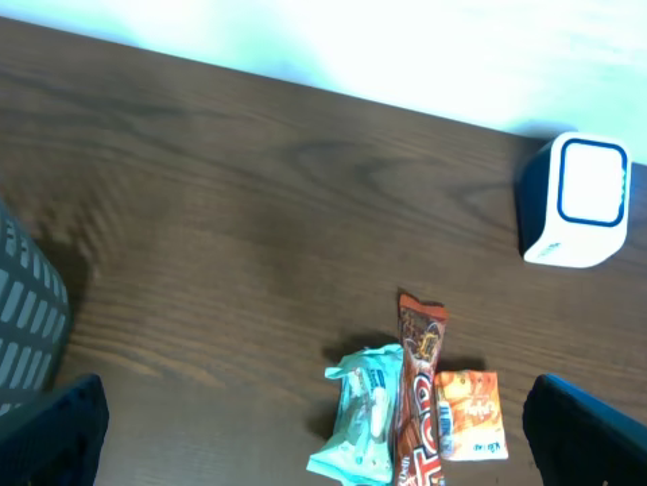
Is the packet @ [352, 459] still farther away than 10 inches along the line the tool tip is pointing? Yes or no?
No.
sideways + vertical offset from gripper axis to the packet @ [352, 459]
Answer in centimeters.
right by 3.1; down by 23.6
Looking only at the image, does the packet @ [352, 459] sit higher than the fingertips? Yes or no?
No.
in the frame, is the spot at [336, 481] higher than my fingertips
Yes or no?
No.
